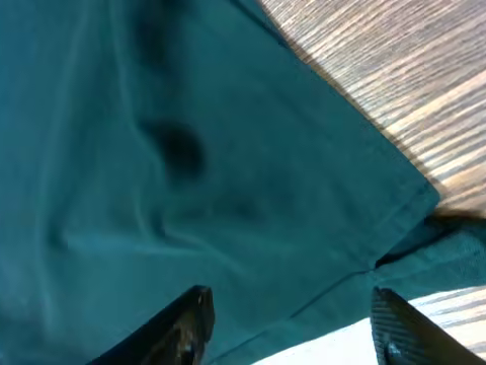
Along the approach vector, what's the offset from the TCP to the fabric at (180,167)? [inches] Round it. Answer in JSON. Answer: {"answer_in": 4}
gripper to the fabric at (180,167): go left or go right? Answer in JSON. Answer: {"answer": "left"}
